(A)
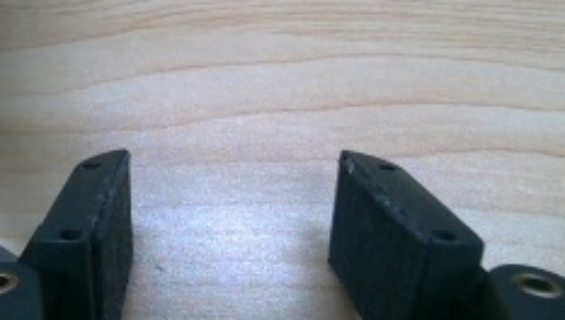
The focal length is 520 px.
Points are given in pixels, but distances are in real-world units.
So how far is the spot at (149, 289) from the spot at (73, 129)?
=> About 1.7 in
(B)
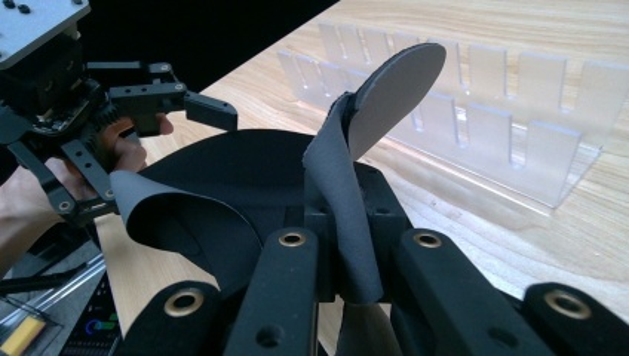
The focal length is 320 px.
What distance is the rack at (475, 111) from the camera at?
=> About 8.0 in
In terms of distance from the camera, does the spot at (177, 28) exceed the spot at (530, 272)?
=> Yes
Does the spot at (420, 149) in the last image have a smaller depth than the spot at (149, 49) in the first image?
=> No
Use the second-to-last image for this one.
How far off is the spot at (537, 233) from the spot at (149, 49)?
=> About 3.9 in
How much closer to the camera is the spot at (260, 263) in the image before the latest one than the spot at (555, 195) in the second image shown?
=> 3.6 in
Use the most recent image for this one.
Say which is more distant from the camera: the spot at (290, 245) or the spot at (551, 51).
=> The spot at (551, 51)
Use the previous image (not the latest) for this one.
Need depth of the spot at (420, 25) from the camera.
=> About 6.0 in
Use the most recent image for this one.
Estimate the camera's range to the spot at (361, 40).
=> About 13.2 in
